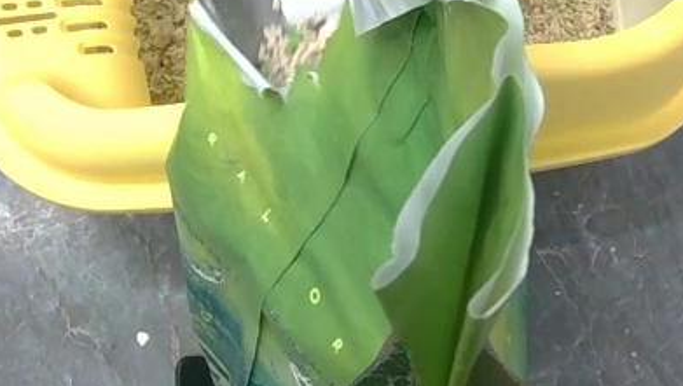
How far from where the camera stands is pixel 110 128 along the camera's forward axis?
32.5 cm

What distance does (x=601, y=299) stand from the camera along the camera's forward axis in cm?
41.4

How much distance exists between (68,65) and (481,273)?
11.58 inches

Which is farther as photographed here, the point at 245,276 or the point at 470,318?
the point at 245,276

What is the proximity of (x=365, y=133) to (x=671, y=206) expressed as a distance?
0.327 metres

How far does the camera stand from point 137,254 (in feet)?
1.374

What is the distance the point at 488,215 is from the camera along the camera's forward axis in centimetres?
9.0

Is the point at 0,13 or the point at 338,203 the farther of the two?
the point at 0,13

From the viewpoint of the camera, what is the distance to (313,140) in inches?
7.19

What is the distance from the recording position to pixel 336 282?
0.590ft

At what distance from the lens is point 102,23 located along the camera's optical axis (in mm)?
361

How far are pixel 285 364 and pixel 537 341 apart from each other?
0.238 m

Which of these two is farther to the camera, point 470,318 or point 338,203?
point 338,203

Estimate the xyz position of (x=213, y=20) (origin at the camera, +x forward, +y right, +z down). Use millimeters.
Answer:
(202, -32, -44)

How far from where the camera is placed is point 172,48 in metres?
0.440

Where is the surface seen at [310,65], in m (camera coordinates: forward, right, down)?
(0.186, -0.007, -0.031)

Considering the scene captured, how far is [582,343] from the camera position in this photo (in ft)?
1.338

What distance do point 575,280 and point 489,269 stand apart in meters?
0.349

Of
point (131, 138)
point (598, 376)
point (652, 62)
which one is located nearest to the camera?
point (652, 62)

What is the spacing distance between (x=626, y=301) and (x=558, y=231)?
5.6 cm

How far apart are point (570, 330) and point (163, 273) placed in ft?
0.739

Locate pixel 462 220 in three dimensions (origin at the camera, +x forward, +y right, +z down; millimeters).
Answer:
(91, 15, 3)

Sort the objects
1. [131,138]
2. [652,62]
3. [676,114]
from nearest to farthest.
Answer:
1. [652,62]
2. [131,138]
3. [676,114]
